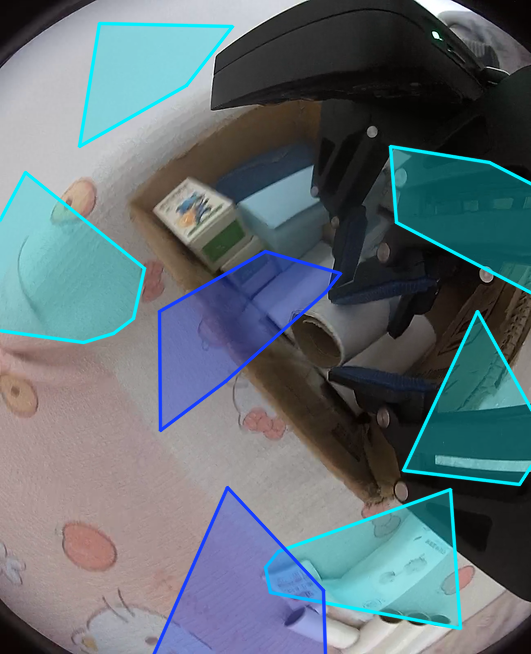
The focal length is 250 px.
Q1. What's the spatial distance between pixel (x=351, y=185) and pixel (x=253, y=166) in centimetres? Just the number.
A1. 19.7

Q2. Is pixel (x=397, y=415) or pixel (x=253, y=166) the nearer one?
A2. pixel (x=397, y=415)

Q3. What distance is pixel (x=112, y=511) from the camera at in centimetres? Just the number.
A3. 19.6

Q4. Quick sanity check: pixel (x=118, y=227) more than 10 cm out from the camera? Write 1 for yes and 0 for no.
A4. 1

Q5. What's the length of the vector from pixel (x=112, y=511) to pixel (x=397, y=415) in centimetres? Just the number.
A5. 32.4

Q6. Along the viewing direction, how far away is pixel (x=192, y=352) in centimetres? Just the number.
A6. 32.9

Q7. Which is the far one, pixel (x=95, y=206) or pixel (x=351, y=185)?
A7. pixel (x=95, y=206)

